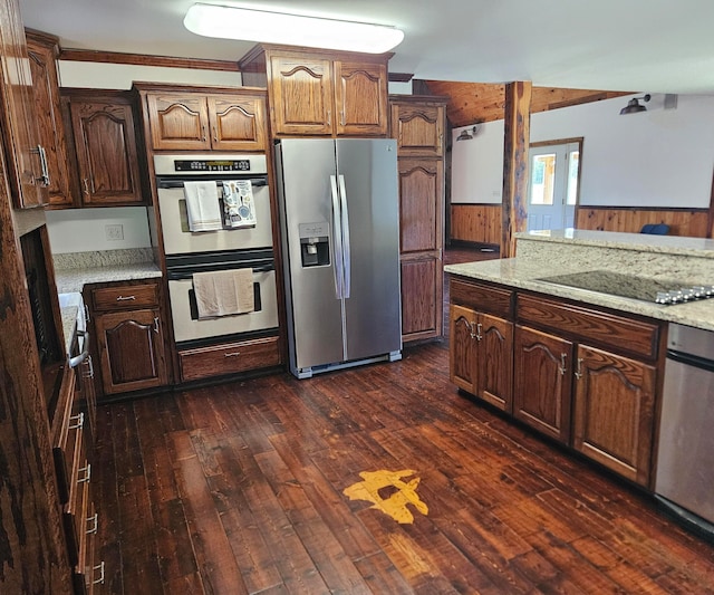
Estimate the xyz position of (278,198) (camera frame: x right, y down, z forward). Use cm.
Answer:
(-54, -68, 351)

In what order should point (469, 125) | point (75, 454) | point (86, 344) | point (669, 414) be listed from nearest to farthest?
point (75, 454)
point (669, 414)
point (86, 344)
point (469, 125)

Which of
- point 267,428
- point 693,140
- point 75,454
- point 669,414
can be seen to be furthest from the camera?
point 693,140

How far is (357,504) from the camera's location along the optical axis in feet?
7.39

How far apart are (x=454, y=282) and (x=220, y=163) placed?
1.70 m

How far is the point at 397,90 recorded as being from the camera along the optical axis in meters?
4.49

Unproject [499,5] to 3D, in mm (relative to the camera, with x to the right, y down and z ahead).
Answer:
(789, -1621, 2854)

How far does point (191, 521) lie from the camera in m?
2.17

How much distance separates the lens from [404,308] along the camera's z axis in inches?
164

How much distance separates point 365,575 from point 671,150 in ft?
24.5

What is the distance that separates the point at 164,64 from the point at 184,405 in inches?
94.5

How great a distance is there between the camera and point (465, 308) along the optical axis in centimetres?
313

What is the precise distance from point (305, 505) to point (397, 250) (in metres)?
2.11

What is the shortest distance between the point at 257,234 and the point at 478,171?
7.95 meters

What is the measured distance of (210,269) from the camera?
3459mm

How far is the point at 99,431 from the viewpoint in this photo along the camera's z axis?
119 inches

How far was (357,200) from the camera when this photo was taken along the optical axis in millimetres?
3631

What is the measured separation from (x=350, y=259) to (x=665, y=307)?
2.10 meters

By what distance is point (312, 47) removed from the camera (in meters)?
3.38

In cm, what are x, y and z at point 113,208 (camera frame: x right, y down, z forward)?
(-173, -63, 365)

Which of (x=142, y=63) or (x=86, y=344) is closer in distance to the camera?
(x=86, y=344)

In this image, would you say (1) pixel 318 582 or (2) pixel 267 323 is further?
(2) pixel 267 323

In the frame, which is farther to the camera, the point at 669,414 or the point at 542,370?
the point at 542,370
